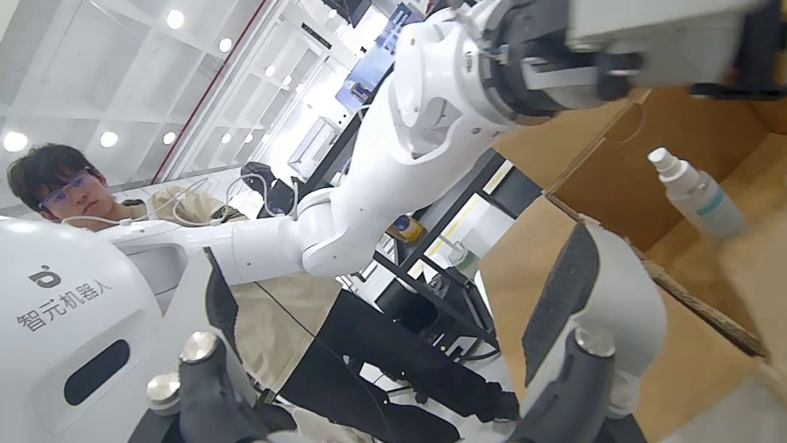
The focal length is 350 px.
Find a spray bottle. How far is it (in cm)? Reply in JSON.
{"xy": [695, 195], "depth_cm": 31.8}
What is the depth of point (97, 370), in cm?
27.1
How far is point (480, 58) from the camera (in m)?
0.20
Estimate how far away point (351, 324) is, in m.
1.06
